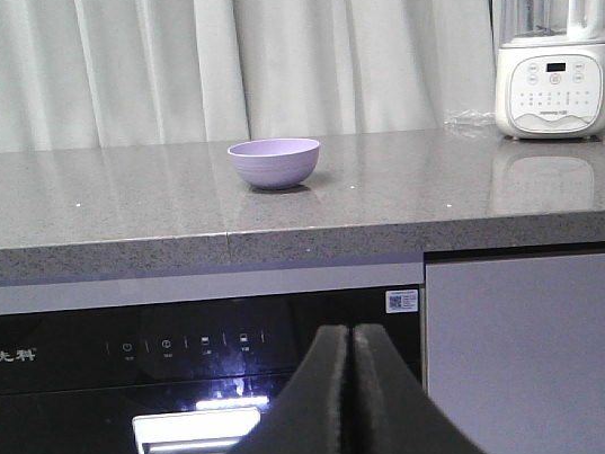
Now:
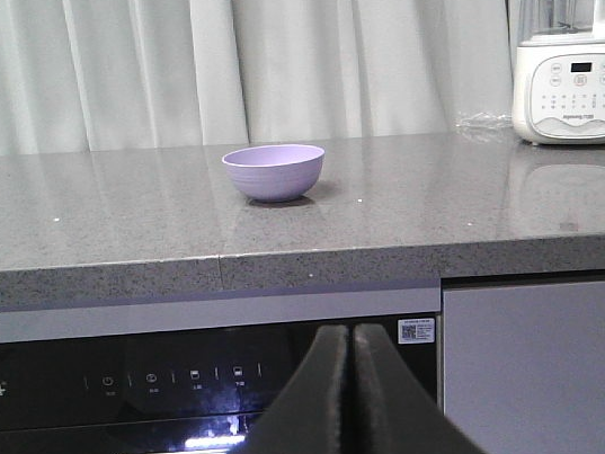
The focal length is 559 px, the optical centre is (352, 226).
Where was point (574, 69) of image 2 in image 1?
[549, 69]
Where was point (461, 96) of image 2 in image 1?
[449, 95]
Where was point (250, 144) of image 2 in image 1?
[251, 139]
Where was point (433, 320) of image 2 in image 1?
[416, 291]
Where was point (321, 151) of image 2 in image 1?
[318, 143]
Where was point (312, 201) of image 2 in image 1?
[309, 188]
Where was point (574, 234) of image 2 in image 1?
[540, 213]
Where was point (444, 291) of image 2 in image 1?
[426, 265]
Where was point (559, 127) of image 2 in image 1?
[536, 123]
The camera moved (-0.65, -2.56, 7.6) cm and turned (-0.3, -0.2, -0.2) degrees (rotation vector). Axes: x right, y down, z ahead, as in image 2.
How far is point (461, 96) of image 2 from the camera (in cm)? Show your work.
Match in image 1: (449, 95)
Lens distortion: small
Corrected for the turn = (449, 95) rotated by (0.3, 0.2, 0.2) degrees = (452, 92)
Shift in x = 452 - 461 = -9 px, too small to triangulate
Estimated depth: about 117.1 cm
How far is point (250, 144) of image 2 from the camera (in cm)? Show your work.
Match in image 1: (251, 139)
Lens distortion: small
Corrected for the turn = (251, 139) rotated by (0.3, 0.2, 0.2) degrees = (253, 136)
Shift in y = 136 - 144 = -8 px, too small to triangulate
Estimated depth: about 114.0 cm
